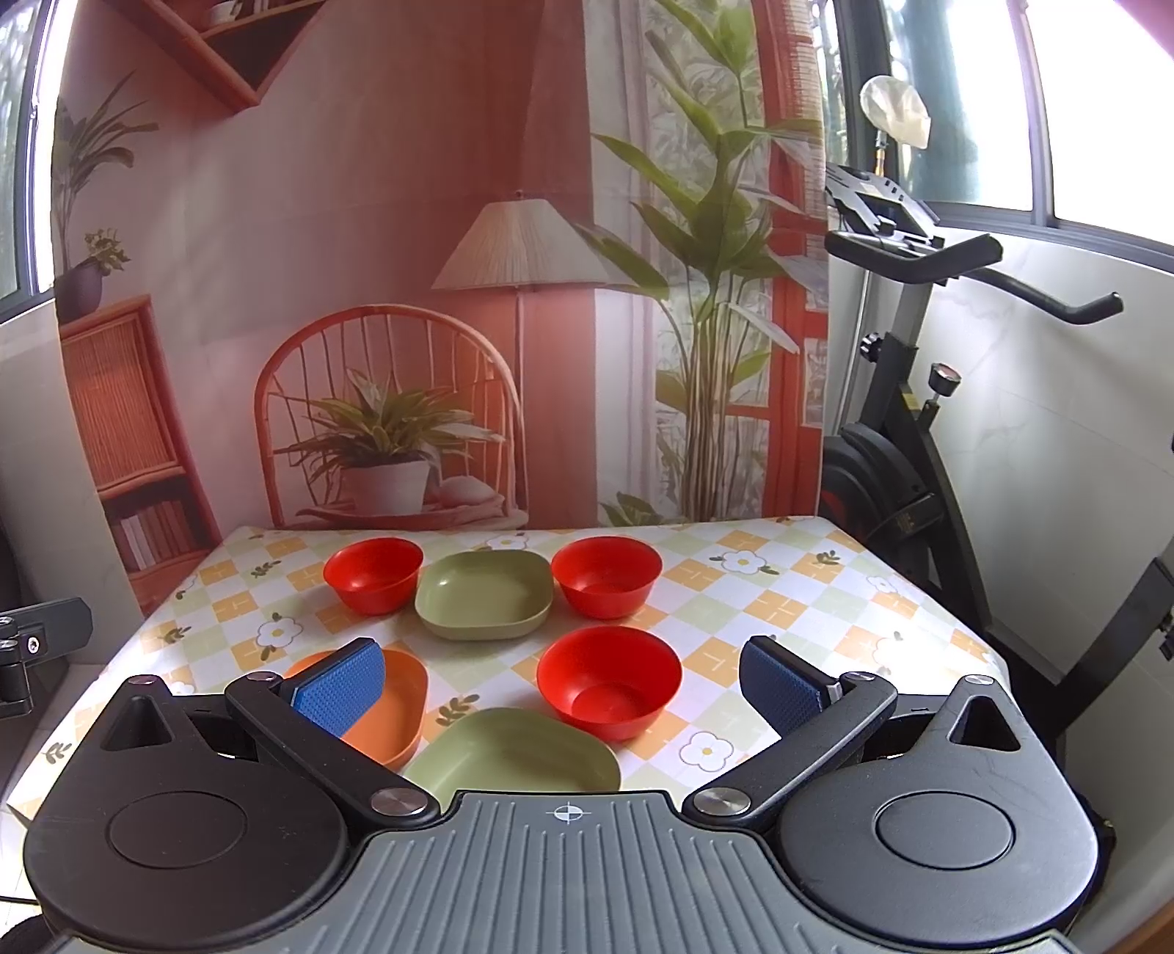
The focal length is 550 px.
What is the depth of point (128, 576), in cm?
77.7
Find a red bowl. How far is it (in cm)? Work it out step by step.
Location: (609, 680)
Endpoints: (559, 638), (658, 716)
Apparent size = sqrt((658 - 559)^2 + (716 - 638)^2) = 126 px
Real size ≈ 11.3 cm
Depth = focal length * real size / apparent size = 550 * 11.3 / 126 = 49.3 cm
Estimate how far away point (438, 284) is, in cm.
70.4
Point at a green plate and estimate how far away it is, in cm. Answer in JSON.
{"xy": [495, 750], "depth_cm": 41.7}
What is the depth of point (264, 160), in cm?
56.5
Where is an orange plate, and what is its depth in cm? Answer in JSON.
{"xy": [385, 733], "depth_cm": 43.9}
